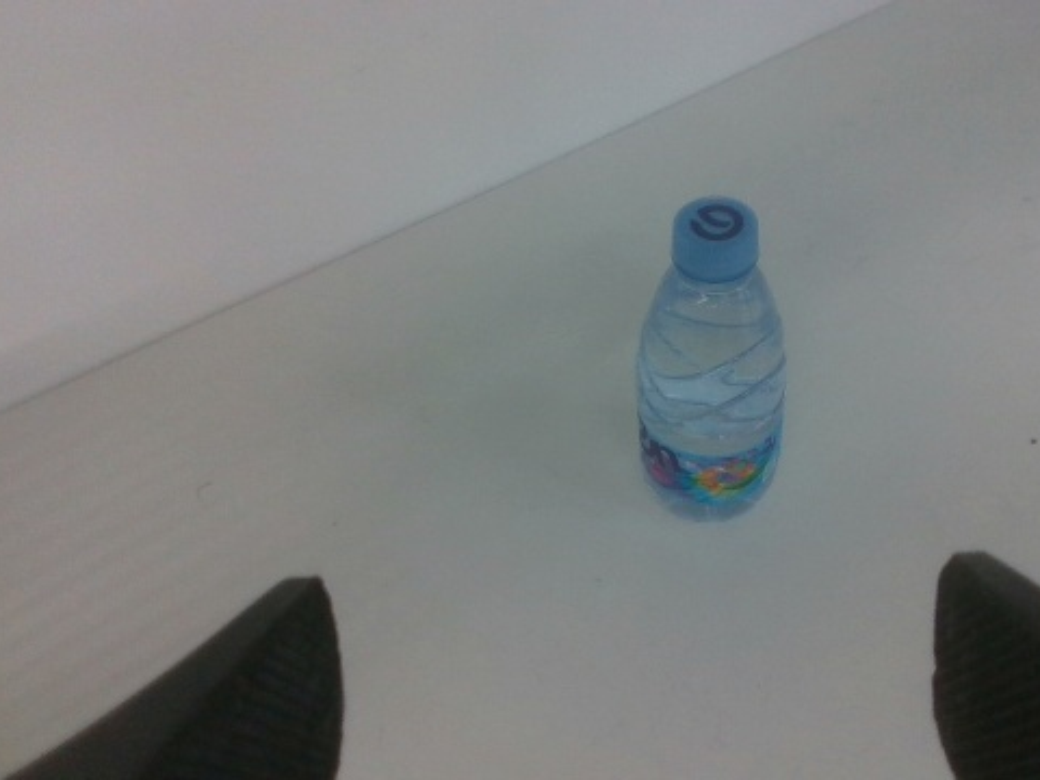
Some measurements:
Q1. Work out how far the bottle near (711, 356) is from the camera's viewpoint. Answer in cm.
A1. 37.8

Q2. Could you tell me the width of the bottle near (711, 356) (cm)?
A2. 6.0

